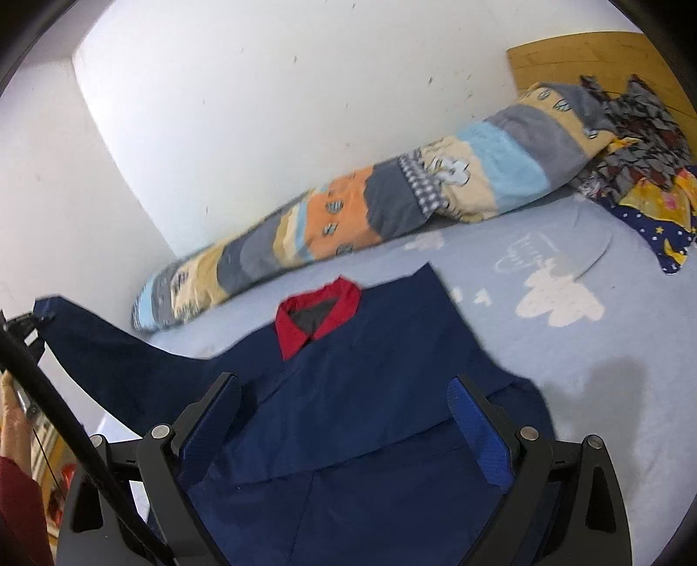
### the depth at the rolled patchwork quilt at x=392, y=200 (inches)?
Around 21.0in

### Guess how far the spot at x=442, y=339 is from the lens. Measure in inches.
Around 12.5in

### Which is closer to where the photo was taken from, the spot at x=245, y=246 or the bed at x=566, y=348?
The bed at x=566, y=348

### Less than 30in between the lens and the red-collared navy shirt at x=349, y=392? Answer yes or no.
Yes

